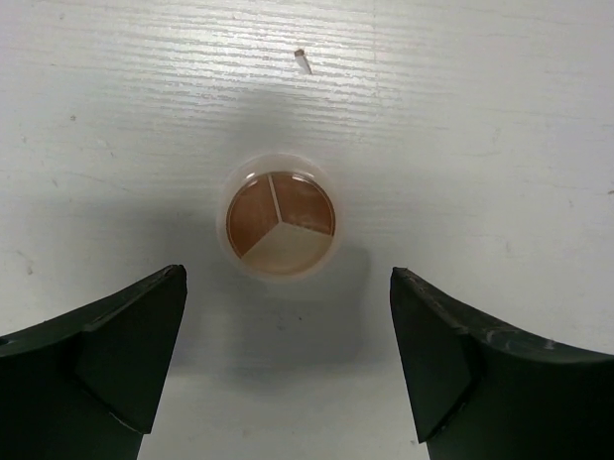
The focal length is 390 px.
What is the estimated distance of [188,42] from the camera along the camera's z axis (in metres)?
0.142

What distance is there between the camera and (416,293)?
4.51 inches

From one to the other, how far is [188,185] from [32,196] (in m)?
0.062

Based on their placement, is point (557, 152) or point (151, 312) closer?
point (151, 312)

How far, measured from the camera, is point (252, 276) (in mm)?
172

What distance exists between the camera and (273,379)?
0.622 ft

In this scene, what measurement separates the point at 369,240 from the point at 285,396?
0.089m

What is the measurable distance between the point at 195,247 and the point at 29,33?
0.098 meters

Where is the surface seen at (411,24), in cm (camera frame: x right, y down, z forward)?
(4.0, -7.9, 14.8)

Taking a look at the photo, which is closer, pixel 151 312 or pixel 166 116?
pixel 151 312

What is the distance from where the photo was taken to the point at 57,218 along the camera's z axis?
156 millimetres

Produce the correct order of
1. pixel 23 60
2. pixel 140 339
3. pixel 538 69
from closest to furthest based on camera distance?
pixel 140 339, pixel 23 60, pixel 538 69

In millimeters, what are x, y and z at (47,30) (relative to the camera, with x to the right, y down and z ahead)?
(-93, -71, 136)

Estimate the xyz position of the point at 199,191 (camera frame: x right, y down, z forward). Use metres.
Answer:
(-0.044, -0.016, 0.159)

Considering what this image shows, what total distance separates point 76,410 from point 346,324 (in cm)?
12.6

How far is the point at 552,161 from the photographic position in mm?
171

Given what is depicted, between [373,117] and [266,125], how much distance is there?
4.3cm

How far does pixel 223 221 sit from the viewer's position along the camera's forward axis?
14.8cm

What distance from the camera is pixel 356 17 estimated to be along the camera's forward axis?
0.478ft

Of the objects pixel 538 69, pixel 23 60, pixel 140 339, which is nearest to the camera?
pixel 140 339

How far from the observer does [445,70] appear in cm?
15.5

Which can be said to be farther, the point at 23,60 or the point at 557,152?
the point at 557,152
